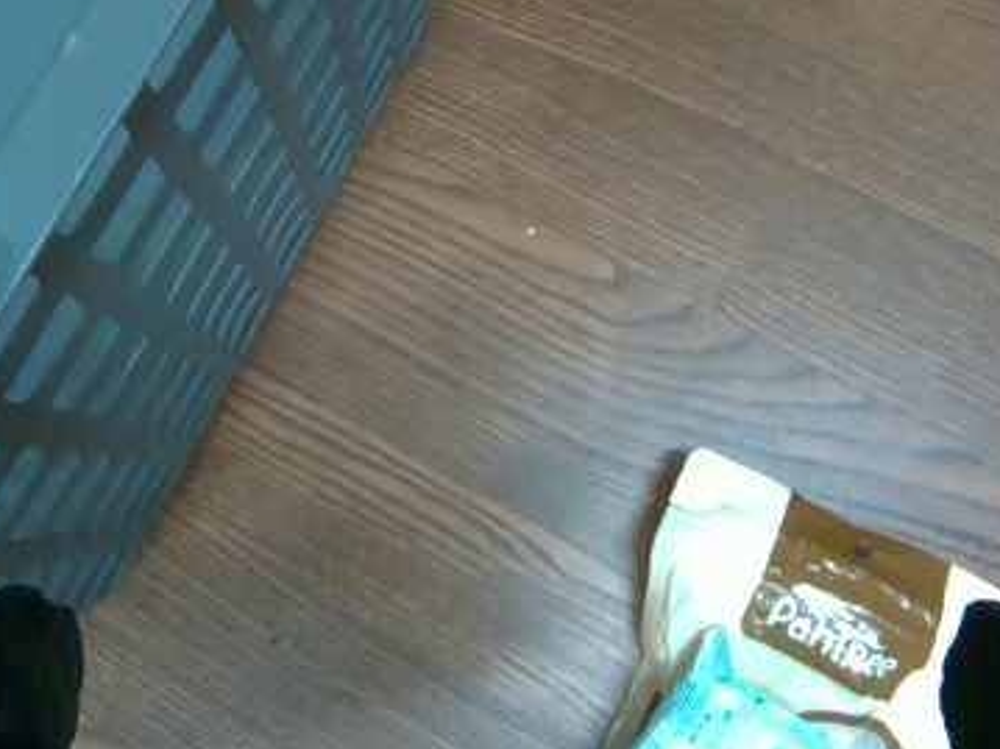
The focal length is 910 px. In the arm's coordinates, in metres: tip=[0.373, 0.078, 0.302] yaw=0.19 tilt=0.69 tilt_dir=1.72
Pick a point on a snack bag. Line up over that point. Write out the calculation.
Snack bag: at (806, 611)
Going straight down, the gripper lands at: (473, 559)
Error right in the picture ≈ 0.129 m
Error up in the picture ≈ -0.018 m
Picture right, in the arm's axes = (cos(yaw), sin(yaw)) = (cos(0.19), sin(0.19)) = (0.982, 0.189)
Picture up, in the arm's axes = (-sin(yaw), cos(yaw)) = (-0.189, 0.982)
Move = error right · picture right + error up · picture up = 0.129 · (0.982, 0.189) + (-0.018) · (-0.189, 0.982) = (0.130, 0.007) m
Goal = tip + move = (0.373, 0.078) + (0.130, 0.007) = (0.503, 0.085) m
Length of the move = √(0.130² + 0.007²) = 0.130 m
Already lined up (within 0.02 m)? 0.130 ≥ 0.02, so no
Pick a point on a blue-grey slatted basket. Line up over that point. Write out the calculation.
Blue-grey slatted basket: at (12, 43)
Going straight down, the gripper lands at: (473, 559)
Error right in the picture ≈ -0.218 m
Error up in the picture ≈ 0.232 m
Picture right, in the arm's axes = (cos(yaw), sin(yaw)) = (cos(0.19), sin(0.19)) = (0.982, 0.189)
Picture up, in the arm's axes = (-sin(yaw), cos(yaw)) = (-0.189, 0.982)
Move = error right · picture right + error up · picture up = -0.218 · (0.982, 0.189) + 0.232 · (-0.189, 0.982) = (-0.258, 0.187) m
Goal = tip + move = (0.373, 0.078) + (-0.258, 0.187) = (0.115, 0.265) m
Length of the move = √((-0.258)² + 0.187²) = 0.319 m
Already lined up (within 0.02 m)? 0.319 ≥ 0.02, so no
